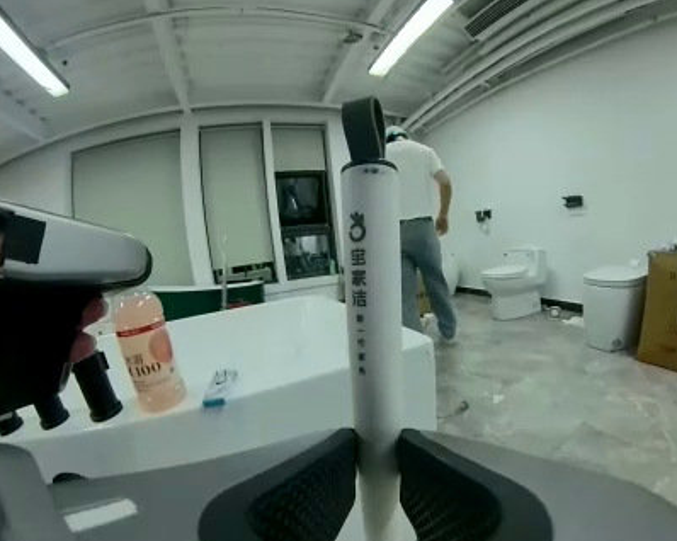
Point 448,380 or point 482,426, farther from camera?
point 448,380
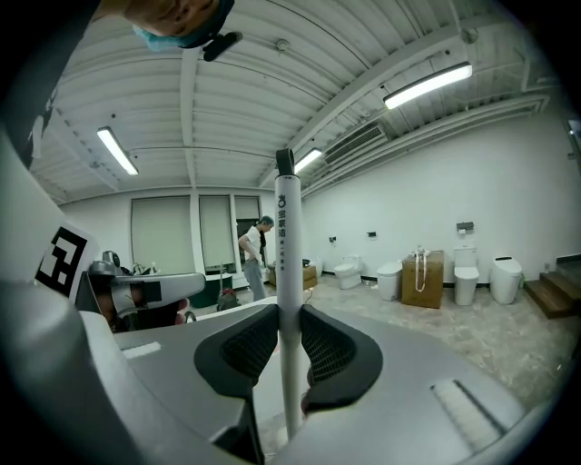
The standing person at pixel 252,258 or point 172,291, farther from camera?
the standing person at pixel 252,258
